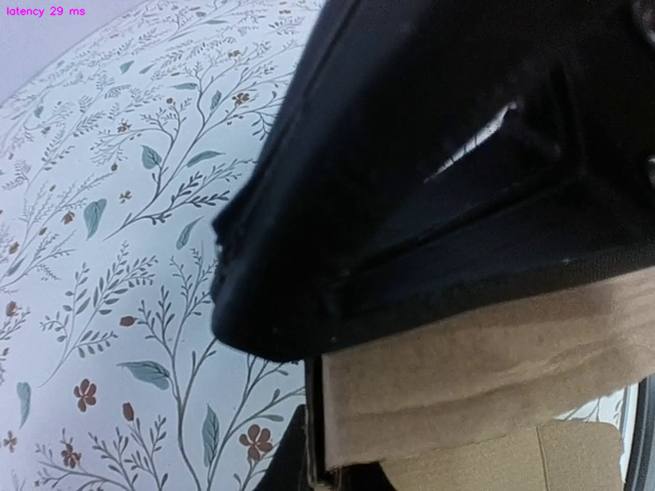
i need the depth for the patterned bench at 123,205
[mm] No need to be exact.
210 mm
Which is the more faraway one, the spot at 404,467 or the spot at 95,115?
the spot at 95,115
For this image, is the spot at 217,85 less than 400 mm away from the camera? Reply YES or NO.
YES
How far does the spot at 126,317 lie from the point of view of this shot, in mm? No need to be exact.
167 mm
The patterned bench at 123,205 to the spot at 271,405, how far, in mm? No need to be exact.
163 mm
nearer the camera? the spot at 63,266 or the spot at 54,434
the spot at 54,434
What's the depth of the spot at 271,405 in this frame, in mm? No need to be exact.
146 mm
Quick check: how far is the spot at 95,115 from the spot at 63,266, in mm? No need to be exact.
169 mm
